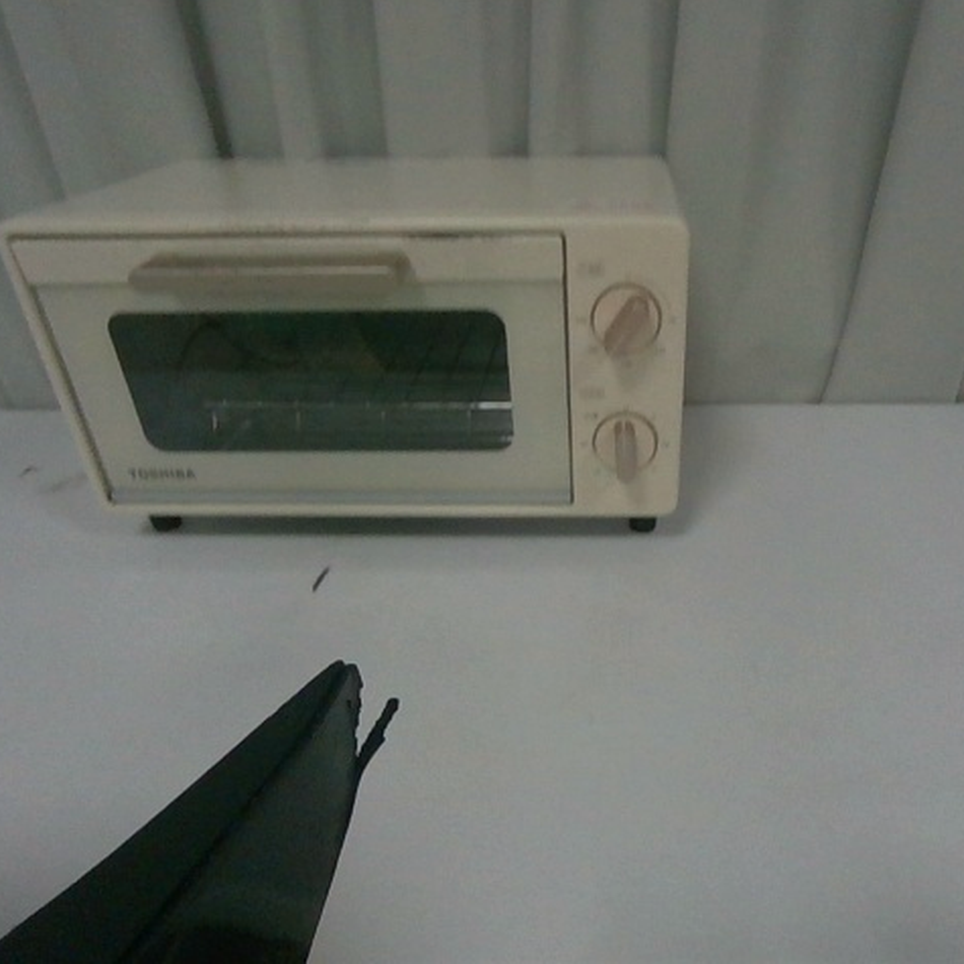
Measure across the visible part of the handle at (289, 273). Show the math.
Actual span ≈ 14.7 cm
Edge pixels: (130, 273), (408, 273)
Apparent span = 408 - 130 = 278 px
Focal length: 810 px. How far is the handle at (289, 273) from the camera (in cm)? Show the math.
Depth = focal length × actual span / apparent span = 810 × 14.7 / 278 = 42.8 cm
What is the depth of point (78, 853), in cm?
33.7
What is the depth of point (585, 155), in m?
0.568
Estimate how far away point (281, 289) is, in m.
0.425
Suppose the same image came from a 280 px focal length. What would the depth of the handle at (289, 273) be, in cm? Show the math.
Depth = focal length × actual span / apparent span = 280 × 14.7 / 278 = 14.8 cm
